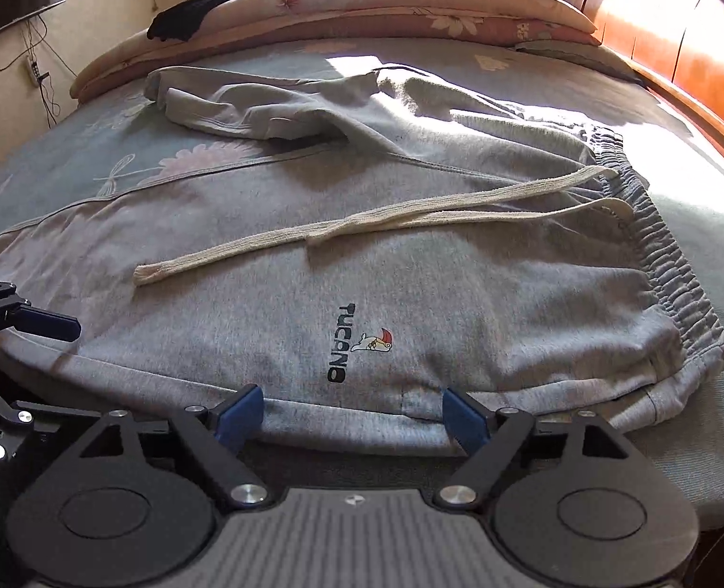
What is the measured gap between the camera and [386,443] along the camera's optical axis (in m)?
0.144

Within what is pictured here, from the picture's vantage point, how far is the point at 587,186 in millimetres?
228

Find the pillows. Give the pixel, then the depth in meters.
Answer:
[414, 12], 0.757 meters

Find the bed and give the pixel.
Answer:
(699,467)

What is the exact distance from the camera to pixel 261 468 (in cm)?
14.4

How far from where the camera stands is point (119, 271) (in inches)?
9.20

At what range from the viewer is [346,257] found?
0.715 feet

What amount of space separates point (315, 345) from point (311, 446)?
0.173 ft

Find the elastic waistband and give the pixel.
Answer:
[671, 249]

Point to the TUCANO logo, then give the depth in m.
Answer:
(347,341), 0.178 m

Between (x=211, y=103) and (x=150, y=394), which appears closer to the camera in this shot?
(x=150, y=394)

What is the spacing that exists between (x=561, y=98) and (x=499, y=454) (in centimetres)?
59.8

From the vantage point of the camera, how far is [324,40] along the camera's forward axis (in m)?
0.801

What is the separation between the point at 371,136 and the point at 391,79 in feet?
0.551

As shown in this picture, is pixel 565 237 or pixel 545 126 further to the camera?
pixel 545 126

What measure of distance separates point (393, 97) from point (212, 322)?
0.338m

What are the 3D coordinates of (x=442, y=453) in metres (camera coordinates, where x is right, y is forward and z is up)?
(0.036, 0.142, -0.070)

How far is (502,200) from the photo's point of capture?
0.236 metres

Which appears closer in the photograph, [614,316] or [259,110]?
[614,316]

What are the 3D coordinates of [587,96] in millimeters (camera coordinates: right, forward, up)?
(418, 479, 371)

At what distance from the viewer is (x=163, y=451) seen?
2.88 inches
